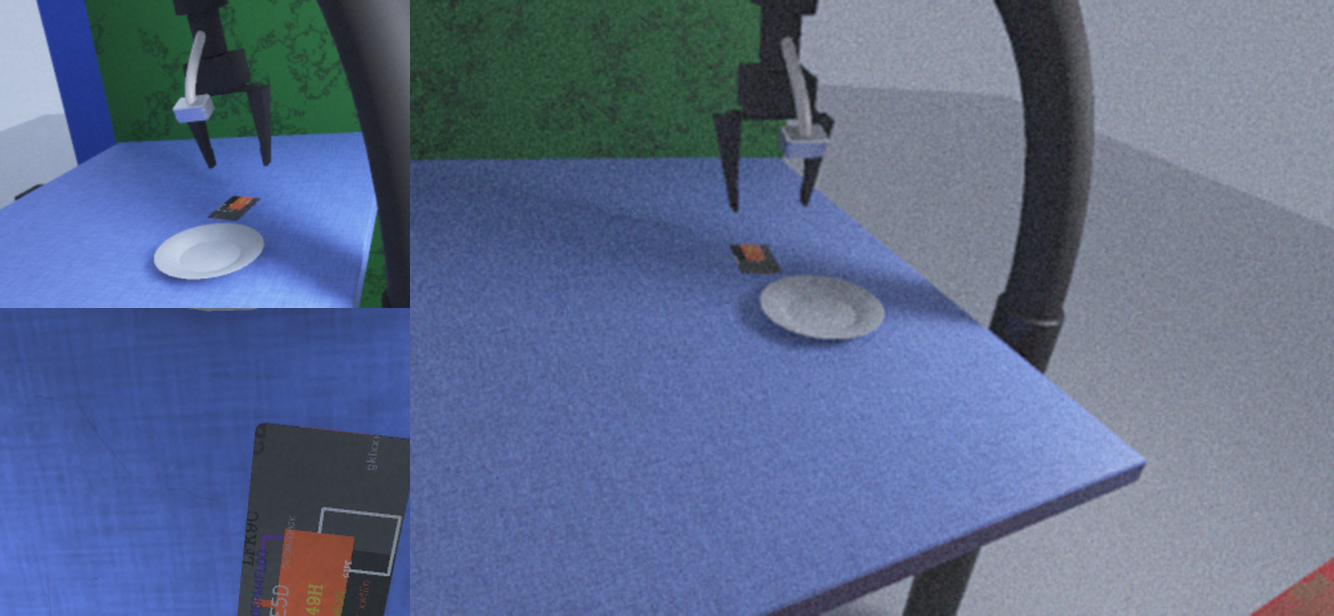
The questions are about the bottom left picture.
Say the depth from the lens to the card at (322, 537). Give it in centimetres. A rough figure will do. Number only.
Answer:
19
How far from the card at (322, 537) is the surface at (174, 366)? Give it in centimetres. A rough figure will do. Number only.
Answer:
8
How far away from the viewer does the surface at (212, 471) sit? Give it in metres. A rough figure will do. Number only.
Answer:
0.19
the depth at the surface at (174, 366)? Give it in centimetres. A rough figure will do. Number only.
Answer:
18
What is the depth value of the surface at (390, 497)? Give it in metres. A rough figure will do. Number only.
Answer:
0.18
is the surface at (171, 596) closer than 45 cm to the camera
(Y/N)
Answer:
Y
